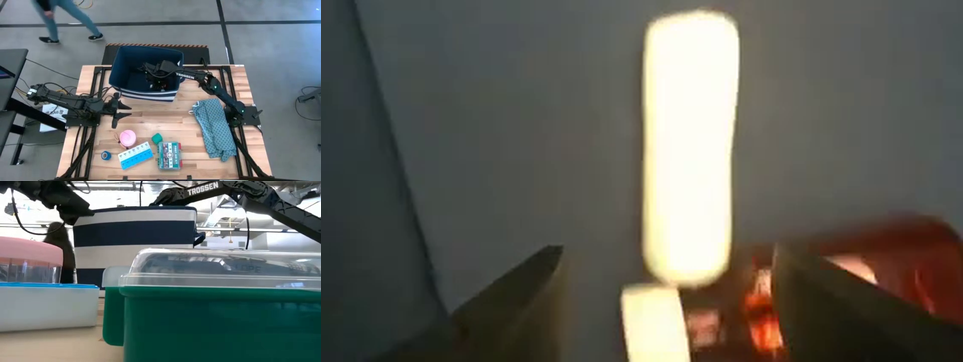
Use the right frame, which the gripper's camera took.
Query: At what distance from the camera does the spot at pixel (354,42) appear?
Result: 0.17 m.
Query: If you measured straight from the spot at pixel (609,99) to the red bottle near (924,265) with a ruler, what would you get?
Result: 0.11 m.
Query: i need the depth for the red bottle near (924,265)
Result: 0.17 m.
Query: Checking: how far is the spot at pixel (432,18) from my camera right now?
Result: 0.17 m.
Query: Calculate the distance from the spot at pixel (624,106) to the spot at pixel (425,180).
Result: 0.07 m.
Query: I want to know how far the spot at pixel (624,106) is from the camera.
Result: 0.18 m.
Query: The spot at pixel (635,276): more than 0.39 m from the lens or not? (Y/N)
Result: N.
